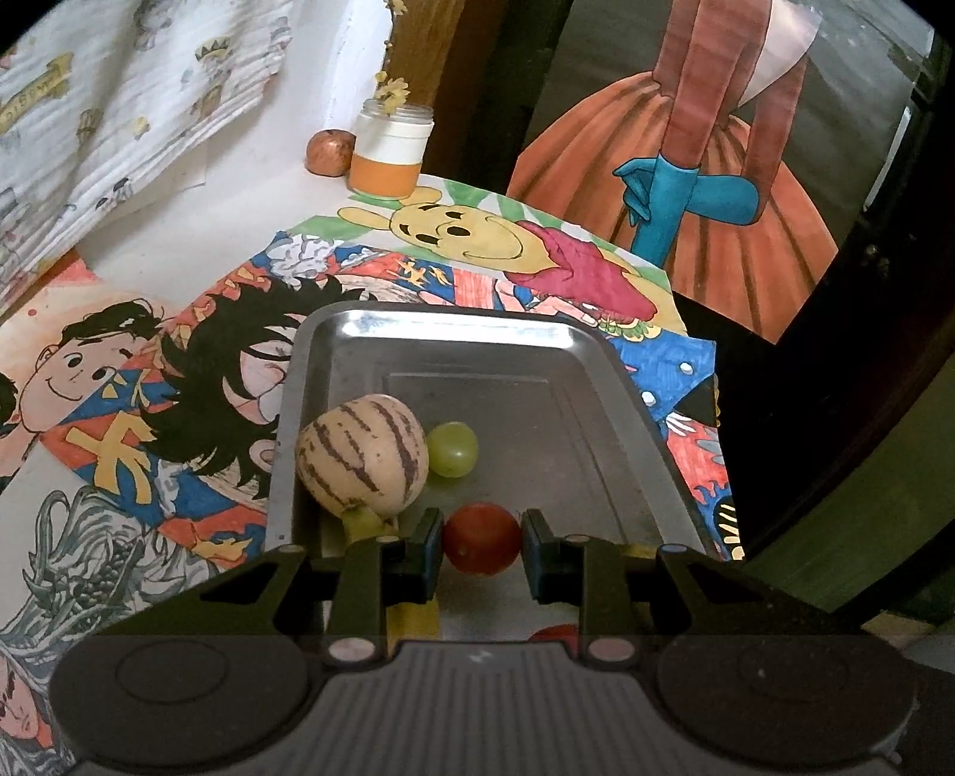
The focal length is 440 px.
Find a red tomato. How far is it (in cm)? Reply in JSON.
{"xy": [481, 538], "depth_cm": 13.6}
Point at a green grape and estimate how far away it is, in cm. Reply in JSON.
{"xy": [454, 449], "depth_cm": 20.0}
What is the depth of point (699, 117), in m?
0.524
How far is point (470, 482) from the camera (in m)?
0.210
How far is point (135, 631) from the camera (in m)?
0.052
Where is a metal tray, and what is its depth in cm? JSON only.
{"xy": [454, 320], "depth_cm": 28.2}
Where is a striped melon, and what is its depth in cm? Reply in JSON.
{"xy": [363, 457], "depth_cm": 15.3}
